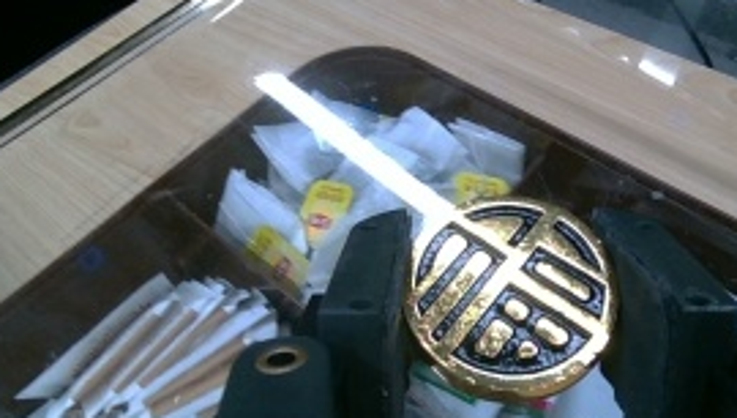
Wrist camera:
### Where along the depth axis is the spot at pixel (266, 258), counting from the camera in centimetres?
27.4

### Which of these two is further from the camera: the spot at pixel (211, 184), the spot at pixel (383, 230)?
spot at pixel (211, 184)

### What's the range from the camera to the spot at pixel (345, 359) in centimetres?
7.4

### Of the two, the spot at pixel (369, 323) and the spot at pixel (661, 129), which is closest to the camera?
spot at pixel (369, 323)

